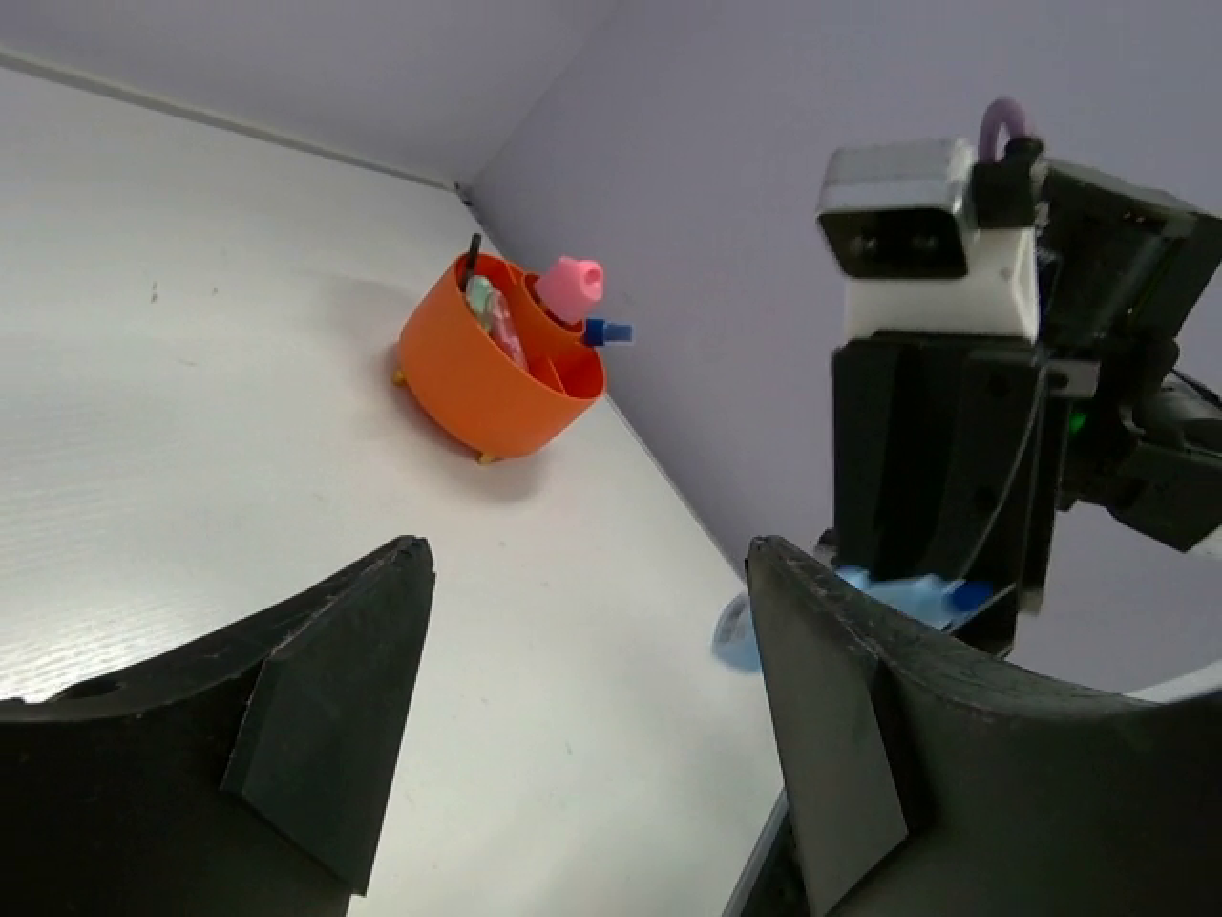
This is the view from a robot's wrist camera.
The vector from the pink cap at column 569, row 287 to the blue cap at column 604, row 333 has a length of 7.8 cm.
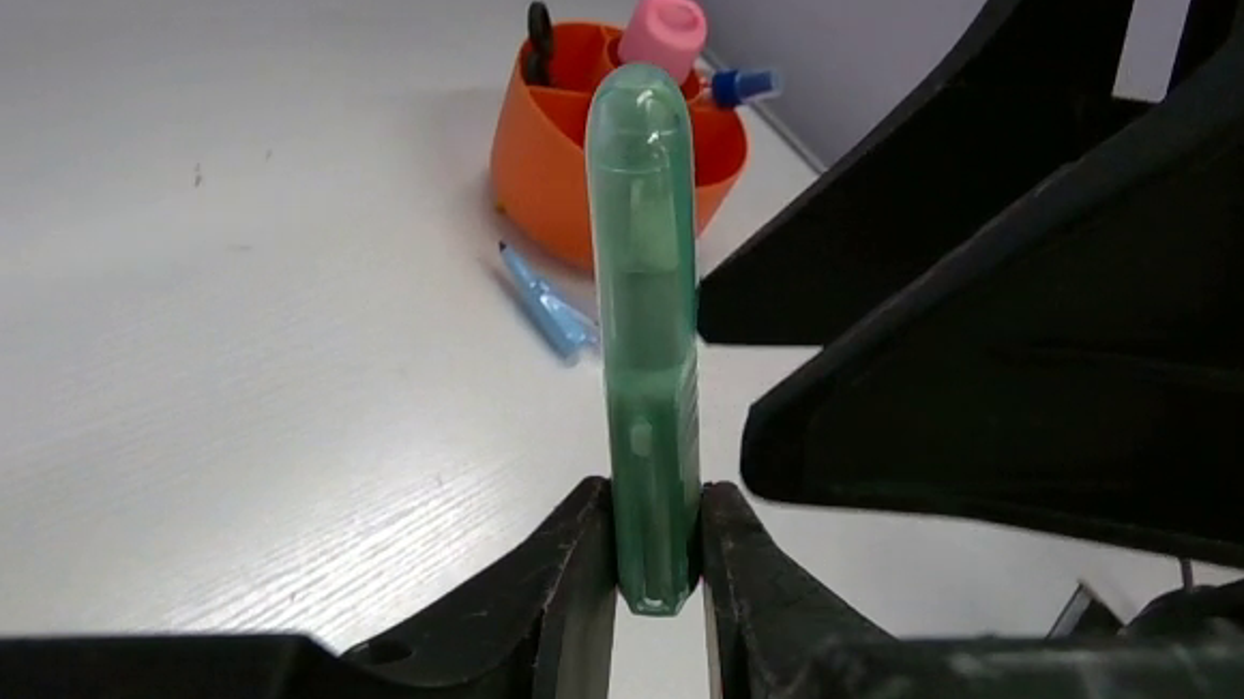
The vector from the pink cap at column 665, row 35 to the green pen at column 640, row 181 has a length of 39.1 cm.
